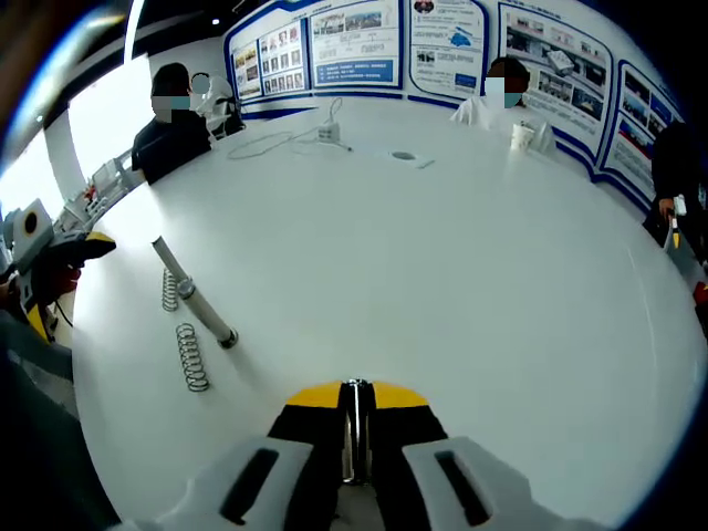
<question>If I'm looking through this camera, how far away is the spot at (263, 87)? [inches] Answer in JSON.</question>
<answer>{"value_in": 98.7}</answer>
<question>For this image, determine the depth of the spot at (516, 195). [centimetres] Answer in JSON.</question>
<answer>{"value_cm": 28.8}</answer>
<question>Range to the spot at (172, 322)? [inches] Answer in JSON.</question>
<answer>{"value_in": 5.9}</answer>
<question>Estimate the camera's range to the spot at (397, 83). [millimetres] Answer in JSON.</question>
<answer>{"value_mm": 1600}</answer>
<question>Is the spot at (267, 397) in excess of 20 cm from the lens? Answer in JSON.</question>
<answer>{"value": false}</answer>
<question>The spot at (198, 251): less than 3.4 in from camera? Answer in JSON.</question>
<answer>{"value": false}</answer>
